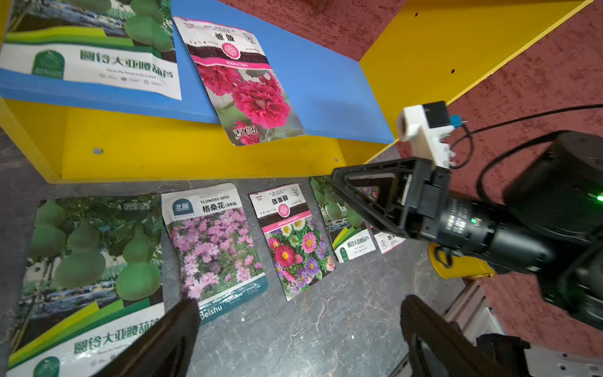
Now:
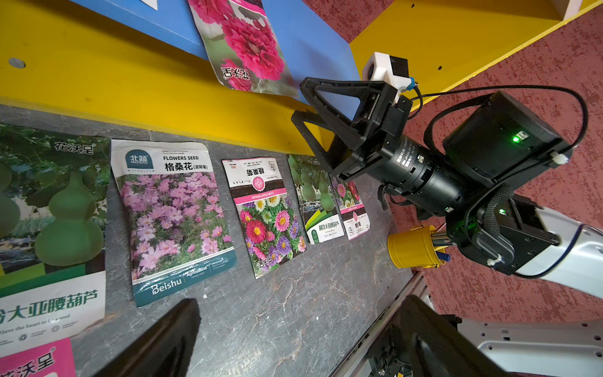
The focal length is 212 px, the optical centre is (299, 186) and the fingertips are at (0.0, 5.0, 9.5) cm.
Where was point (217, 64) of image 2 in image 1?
[229, 129]
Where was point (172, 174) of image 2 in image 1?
[209, 215]
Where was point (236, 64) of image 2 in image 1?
[245, 123]
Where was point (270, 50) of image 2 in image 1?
[275, 99]
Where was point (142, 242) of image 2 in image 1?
[188, 276]
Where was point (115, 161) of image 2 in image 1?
[165, 212]
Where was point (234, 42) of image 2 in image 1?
[243, 104]
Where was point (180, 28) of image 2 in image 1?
[198, 107]
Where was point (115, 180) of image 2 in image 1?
[166, 227]
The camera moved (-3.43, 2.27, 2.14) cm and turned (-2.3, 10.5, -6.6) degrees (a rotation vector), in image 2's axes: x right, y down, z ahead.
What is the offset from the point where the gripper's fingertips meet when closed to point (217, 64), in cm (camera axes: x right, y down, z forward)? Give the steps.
In image 1: (229, 129)
Lens distortion: small, but non-square pixels can throw off triangulation
Depth: about 18.3 cm
Right of the camera: about -7.1 cm
Down from the camera: about -9.9 cm
From the fingertips = (right, down, depth) - fingertips = (-7.1, -9.9, 18.3) - (0.0, 5.0, 9.5) = (-7.1, -14.9, 8.8) cm
Would the fingertips close on that exact spot? no
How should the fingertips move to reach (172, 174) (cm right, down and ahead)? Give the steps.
In image 1: (209, 215)
Lens distortion: small, but non-square pixels can throw off triangulation
Depth: about 26.4 cm
Right of the camera = (x - centre x) * depth / focal length = (172 - 299) * 26.4 / 212 = -15.8 cm
Down from the camera = (y - centre y) * depth / focal length = (174 - 186) * 26.4 / 212 = -1.5 cm
From the fingertips = (right, down, depth) - fingertips = (-15.8, -1.5, 26.4) - (0.0, 5.0, 9.5) = (-15.8, -6.5, 16.9) cm
Would the fingertips close on that exact spot? no
